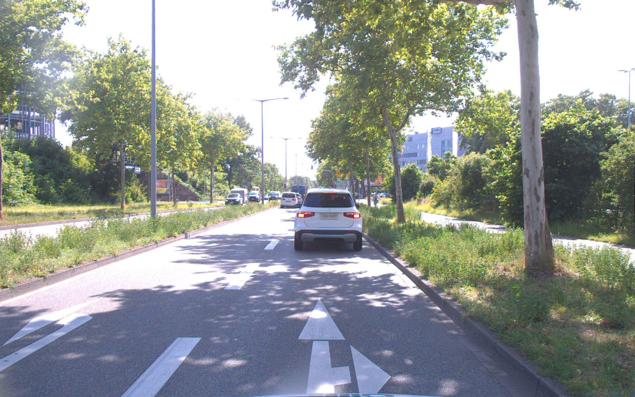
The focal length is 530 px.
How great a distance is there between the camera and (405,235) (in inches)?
590

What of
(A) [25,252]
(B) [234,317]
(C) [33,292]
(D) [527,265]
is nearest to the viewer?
(B) [234,317]

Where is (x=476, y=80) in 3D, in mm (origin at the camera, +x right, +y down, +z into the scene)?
(6995, -4979, 24279)

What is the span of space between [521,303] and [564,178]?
20.6 m

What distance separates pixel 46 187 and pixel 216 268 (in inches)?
1791

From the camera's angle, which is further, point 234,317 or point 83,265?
point 83,265

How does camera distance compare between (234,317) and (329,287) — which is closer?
(234,317)

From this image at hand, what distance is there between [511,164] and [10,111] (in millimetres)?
23723

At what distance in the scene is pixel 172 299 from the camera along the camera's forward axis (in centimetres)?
770

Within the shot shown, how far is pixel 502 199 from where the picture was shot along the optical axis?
2743cm

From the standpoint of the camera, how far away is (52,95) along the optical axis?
2165 cm

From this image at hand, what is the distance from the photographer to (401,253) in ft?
39.1

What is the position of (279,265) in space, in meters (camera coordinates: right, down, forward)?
(-0.92, 1.43, 11.46)

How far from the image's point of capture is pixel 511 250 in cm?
1134

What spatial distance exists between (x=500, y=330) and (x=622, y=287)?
3.69m

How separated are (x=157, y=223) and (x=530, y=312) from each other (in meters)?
12.6

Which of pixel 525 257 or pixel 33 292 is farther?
pixel 525 257

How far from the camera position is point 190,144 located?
165 feet

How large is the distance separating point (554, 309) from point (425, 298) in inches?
72.1

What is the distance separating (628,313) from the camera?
6.09 metres

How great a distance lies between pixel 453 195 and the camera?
1678 inches

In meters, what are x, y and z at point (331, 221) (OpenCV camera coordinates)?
(0.22, 0.63, 13.55)

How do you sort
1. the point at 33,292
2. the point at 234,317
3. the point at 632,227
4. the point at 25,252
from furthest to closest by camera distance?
the point at 632,227 → the point at 25,252 → the point at 33,292 → the point at 234,317
